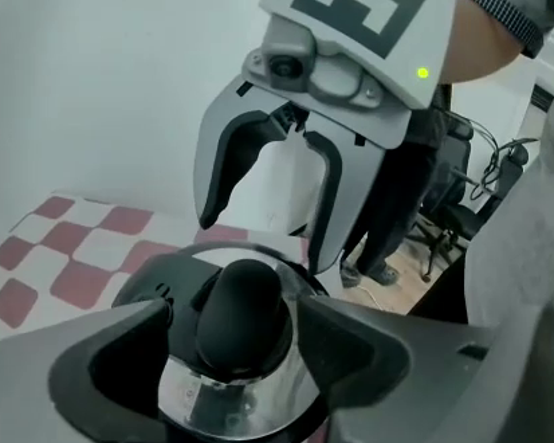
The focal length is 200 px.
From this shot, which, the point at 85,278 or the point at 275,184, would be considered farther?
the point at 275,184

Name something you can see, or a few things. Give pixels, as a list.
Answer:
- lid (217, 403)

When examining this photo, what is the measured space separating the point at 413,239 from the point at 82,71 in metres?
2.301

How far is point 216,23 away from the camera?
1.055 feet

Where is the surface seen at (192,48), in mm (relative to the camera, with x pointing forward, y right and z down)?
(325, -169, -383)

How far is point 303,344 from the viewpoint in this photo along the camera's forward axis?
91mm

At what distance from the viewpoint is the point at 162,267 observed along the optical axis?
0.187m

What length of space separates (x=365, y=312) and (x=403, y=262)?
1817 mm

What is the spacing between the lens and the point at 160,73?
311mm

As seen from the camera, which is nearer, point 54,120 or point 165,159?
point 54,120

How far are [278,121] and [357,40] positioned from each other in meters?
0.070

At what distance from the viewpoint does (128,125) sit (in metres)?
0.328

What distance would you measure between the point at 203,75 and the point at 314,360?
1.770ft

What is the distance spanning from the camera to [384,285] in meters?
1.333

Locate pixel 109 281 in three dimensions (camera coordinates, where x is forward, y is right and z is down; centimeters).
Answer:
(20.9, -21.9, 8.8)

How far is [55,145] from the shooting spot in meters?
0.231

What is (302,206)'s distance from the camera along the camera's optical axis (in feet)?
4.094

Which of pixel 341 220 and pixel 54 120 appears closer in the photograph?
pixel 341 220
